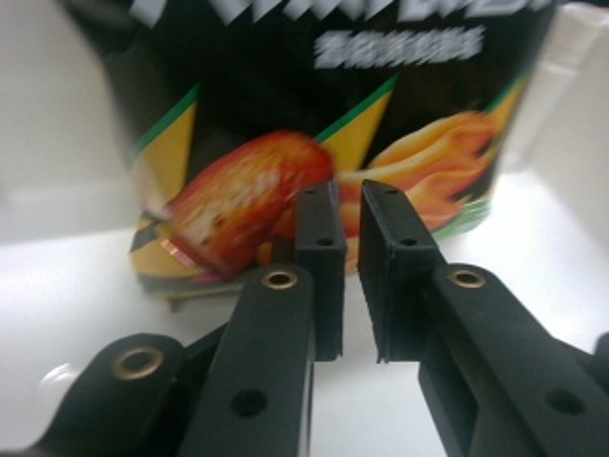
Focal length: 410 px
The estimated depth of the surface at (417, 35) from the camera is 10.2 cm.
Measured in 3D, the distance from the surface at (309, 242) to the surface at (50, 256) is 12.3 cm.
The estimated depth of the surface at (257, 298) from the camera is 7.1 cm.
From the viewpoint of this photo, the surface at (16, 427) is 12.0 cm away.
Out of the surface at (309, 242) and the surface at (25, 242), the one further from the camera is the surface at (25, 242).
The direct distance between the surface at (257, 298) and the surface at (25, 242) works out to 13.1 cm.
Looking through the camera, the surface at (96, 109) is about 15.5 cm away.
